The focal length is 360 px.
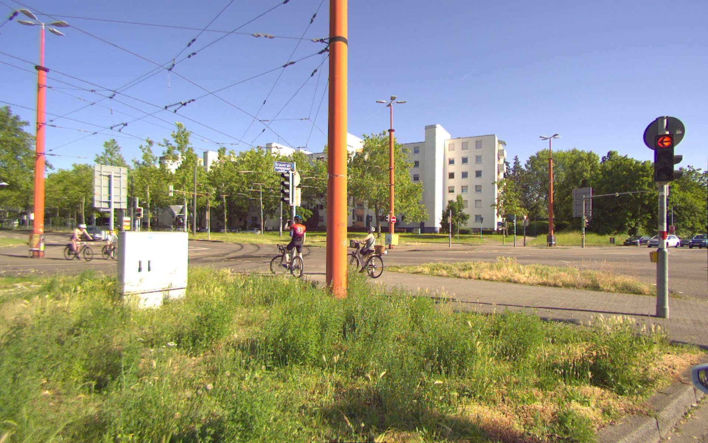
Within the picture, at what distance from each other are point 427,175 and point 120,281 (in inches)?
2671

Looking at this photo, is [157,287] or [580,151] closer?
[157,287]

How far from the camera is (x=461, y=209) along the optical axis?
236ft

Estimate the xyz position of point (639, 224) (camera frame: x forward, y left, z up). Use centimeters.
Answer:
(6089, -4750, -5)

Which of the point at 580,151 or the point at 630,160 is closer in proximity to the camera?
the point at 630,160

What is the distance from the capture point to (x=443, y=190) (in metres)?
73.7

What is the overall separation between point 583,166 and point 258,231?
6536 centimetres

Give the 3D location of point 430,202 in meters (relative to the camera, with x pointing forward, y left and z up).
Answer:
(70.66, -14.45, 4.08)

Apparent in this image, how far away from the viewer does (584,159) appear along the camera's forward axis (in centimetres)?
7475

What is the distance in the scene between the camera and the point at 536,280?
418 inches

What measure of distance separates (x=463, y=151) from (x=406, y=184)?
21335 millimetres

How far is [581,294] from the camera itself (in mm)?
8492

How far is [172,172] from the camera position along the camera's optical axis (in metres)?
44.9

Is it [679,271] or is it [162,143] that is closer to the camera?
[679,271]

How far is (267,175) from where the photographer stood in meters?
54.5

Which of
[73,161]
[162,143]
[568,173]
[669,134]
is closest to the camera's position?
[669,134]

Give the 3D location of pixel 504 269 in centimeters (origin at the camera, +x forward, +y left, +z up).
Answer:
(1156, -470, -138)

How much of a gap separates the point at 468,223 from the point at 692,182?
43180mm

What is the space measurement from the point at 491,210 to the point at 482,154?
10.6 m

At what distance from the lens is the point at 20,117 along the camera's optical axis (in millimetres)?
56325

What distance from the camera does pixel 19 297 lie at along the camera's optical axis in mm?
7240

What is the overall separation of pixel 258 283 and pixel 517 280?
7.67 meters

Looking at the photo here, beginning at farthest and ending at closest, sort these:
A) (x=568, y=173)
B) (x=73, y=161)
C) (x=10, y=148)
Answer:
(x=568, y=173), (x=73, y=161), (x=10, y=148)
